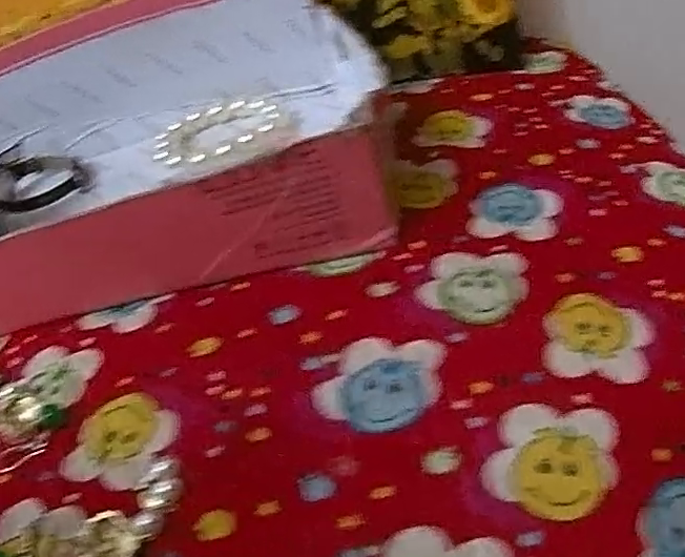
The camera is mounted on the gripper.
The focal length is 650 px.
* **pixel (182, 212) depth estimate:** 22.3 cm
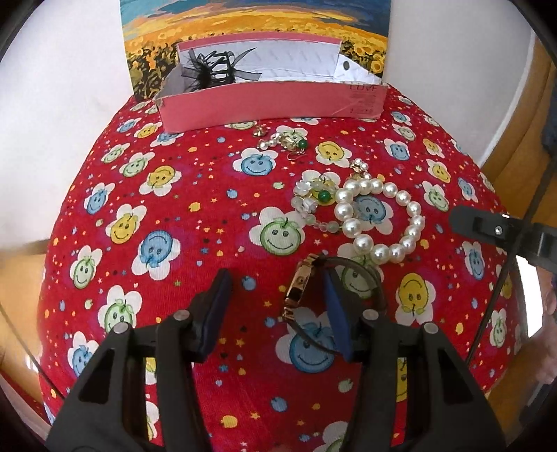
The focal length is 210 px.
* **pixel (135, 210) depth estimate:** 14.9 cm
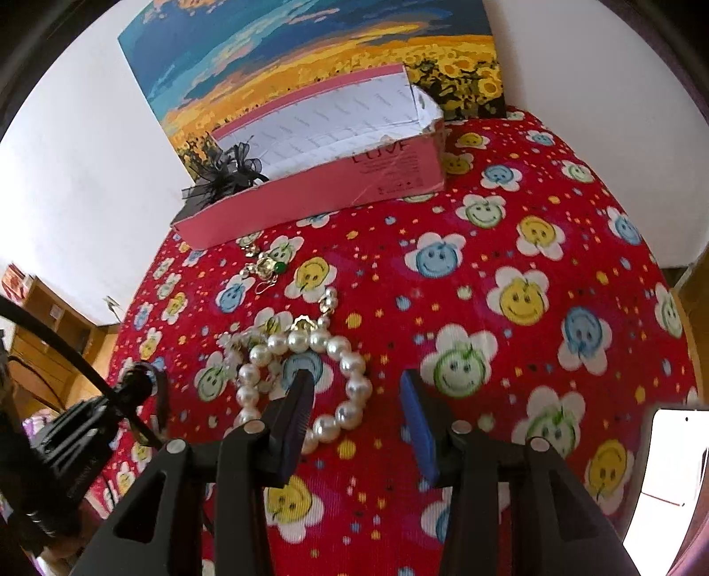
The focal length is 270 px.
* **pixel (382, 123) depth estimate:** 28.1 cm
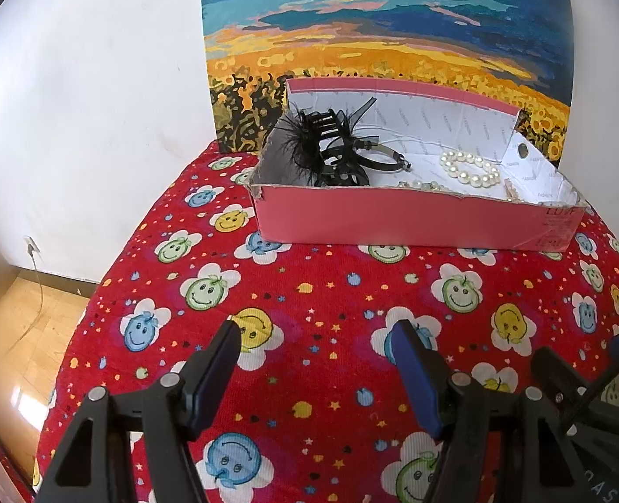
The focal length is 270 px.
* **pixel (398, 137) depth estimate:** 28.0 cm
